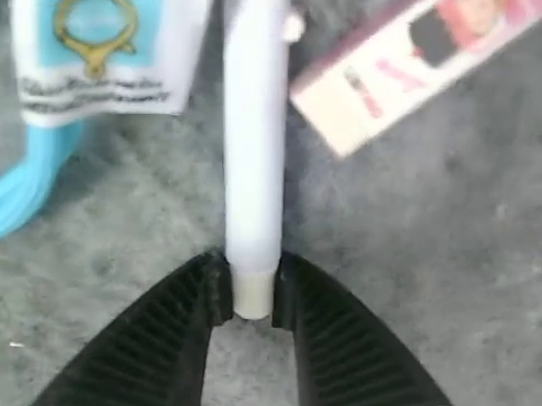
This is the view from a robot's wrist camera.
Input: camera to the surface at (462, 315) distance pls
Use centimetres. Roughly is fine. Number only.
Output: 13
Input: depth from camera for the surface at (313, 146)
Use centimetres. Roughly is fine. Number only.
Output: 11
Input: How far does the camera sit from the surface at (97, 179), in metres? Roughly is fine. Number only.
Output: 0.11
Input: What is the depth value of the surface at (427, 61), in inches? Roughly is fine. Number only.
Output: 4
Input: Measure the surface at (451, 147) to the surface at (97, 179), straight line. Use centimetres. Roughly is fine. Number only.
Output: 8
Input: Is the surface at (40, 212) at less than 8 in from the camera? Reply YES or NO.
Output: YES
